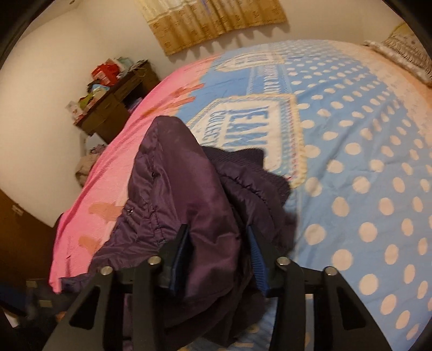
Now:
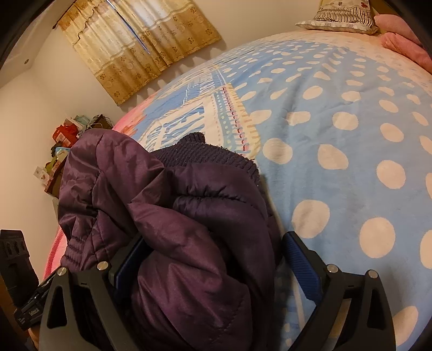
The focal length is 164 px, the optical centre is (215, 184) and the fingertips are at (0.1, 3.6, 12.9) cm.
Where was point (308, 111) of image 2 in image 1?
[343, 164]
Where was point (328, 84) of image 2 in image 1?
[368, 145]
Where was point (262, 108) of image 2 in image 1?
[315, 144]
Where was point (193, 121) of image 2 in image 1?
[259, 124]
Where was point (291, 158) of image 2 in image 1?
[319, 194]
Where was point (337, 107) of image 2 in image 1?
[363, 171]
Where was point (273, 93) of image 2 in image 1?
[326, 132]
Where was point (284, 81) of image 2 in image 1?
[338, 122]
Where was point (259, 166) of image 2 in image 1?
[300, 192]
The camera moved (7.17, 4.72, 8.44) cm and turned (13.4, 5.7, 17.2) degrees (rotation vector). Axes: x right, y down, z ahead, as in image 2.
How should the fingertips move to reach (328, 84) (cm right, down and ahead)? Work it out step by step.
In image 1: (368, 145)
Lens distortion: large, but it has little effect on this depth
Without the rotation = (368, 145) rotated by (-13.4, -5.7, -17.2) degrees = (323, 149)
Disparity in y = 149 - 84 = 65 px
Pixels from centre = 149 - 184 = -35 px
Depth = (focal length * move down - pixels from centre * move ahead) / disparity = (164 * 4.72 - (-35) * 8.44) / 65 = (774.08 - (-295.4)) / 65 = 1069.48 / 65 = 16.5 cm
Right of the camera ≈ 16.8 cm
Down from the camera ≈ -14.8 cm
From the fingertips = (right, down, depth) - fingertips = (16.8, -14.8, 16.5) - (0.1, 3.6, 12.9) = (16.7, -18.4, 3.6) cm
Between the fingers? no
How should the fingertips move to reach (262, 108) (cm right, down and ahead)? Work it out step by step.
In image 1: (315, 144)
Lens distortion: too large to triangulate
Depth by eye ≈ 20.6 cm
Right of the camera ≈ 6.7 cm
Down from the camera ≈ -10.7 cm
From the fingertips = (right, down, depth) - fingertips = (6.7, -10.7, 20.6) - (0.1, 3.6, 12.9) = (6.6, -14.3, 7.7) cm
Between the fingers? no
